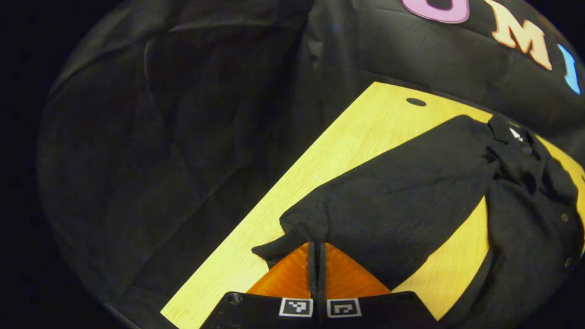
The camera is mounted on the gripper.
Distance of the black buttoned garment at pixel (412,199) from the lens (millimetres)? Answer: 166 millimetres
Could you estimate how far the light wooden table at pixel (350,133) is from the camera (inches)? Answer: 11.1 inches
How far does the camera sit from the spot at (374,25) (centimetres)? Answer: 49.8 centimetres
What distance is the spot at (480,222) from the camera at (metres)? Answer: 0.126 metres
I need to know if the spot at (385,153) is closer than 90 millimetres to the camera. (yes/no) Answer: no
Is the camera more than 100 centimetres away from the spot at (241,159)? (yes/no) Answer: no
